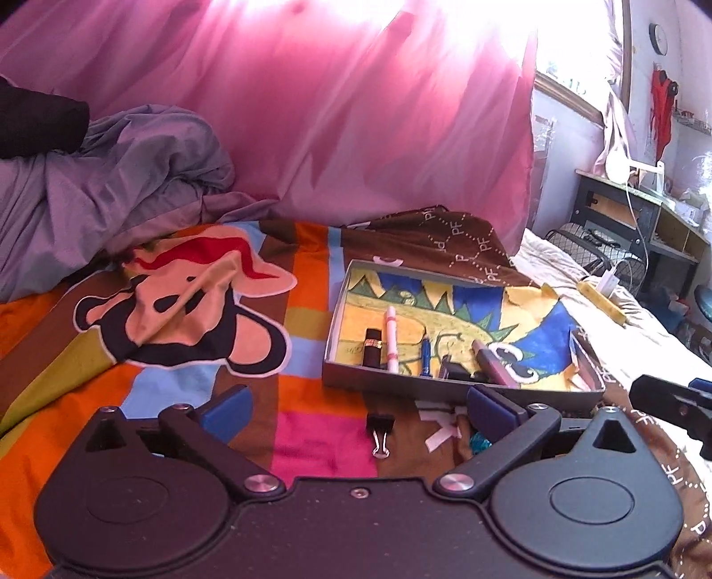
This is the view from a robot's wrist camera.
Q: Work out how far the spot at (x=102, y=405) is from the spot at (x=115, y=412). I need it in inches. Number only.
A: 9.4
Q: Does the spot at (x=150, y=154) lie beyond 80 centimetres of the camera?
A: nope
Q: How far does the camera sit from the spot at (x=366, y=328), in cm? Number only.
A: 44.7
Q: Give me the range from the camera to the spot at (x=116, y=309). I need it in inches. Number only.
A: 13.4
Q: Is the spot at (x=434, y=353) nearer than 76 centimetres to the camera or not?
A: yep
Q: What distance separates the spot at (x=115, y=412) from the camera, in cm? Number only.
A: 8.0
